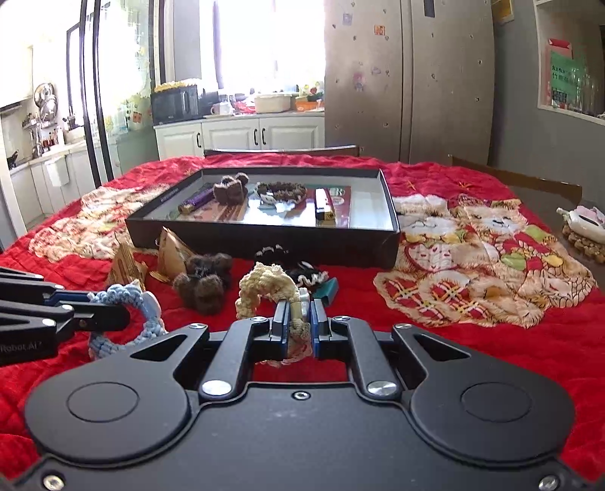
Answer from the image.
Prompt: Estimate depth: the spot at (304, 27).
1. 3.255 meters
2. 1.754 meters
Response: 2.

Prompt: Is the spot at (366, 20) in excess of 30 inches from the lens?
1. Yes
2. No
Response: 1.

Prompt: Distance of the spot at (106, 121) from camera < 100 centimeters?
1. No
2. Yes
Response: 1.

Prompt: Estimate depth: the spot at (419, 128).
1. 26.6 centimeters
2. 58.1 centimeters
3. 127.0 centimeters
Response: 3.

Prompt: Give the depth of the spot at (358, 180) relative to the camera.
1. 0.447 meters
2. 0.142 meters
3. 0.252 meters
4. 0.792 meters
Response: 1.

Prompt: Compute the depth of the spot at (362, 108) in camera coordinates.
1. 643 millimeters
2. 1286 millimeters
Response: 2.

